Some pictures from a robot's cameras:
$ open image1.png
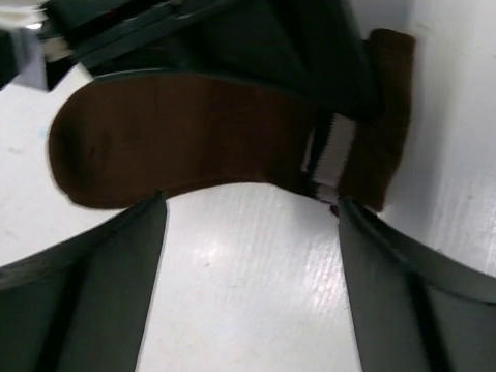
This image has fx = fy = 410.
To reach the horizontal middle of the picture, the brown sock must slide right.
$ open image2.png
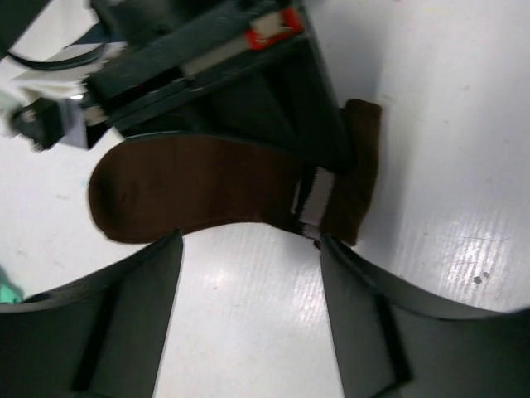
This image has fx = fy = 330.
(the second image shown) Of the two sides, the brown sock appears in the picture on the left.
